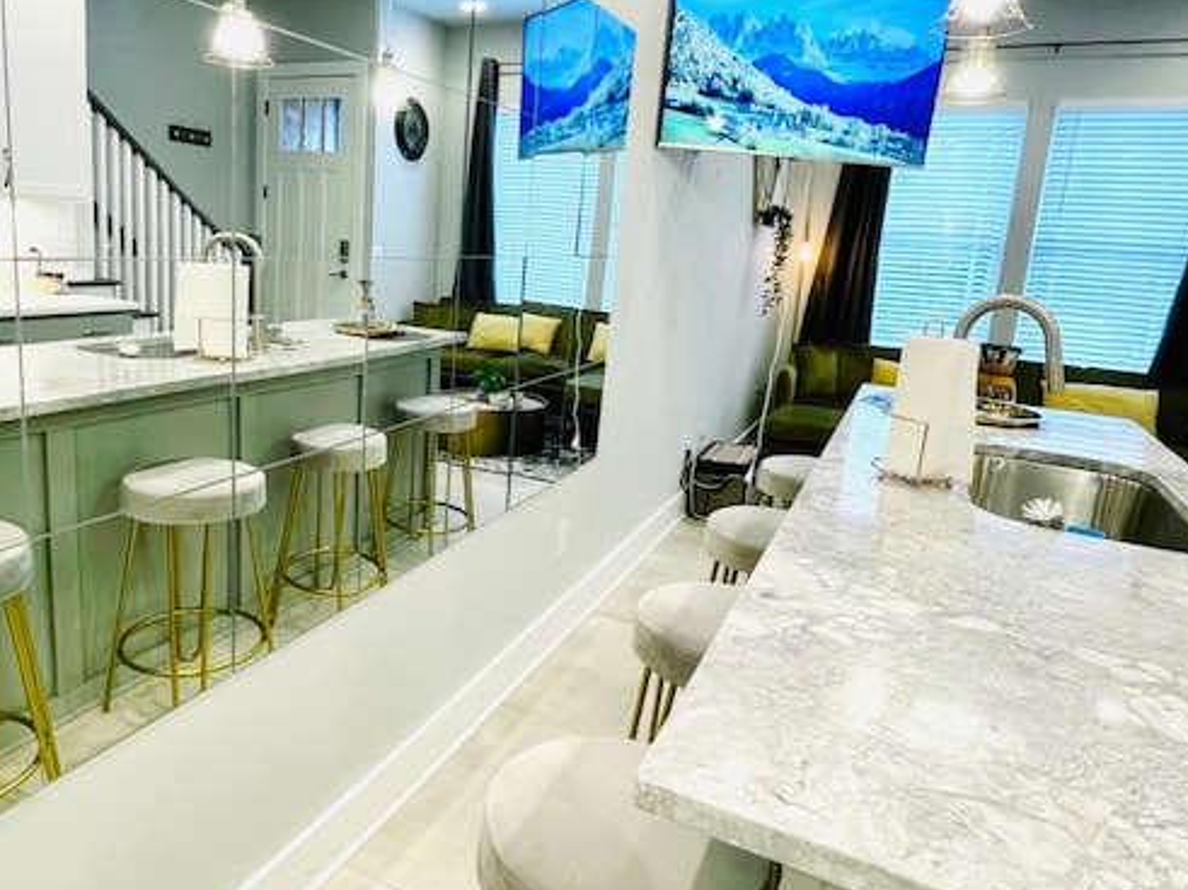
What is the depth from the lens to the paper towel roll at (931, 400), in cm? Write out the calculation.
Edges: (943, 336), (924, 484)
True size across the view ≈ 31.4 cm
Size in the image = √((943 - 924)² + (484 - 336)²) = 149 px
Focal length ≈ 810 px
Distance from the camera = focal length × true size / size in the image = 810 × 31.4 / 149 = 170.7 cm
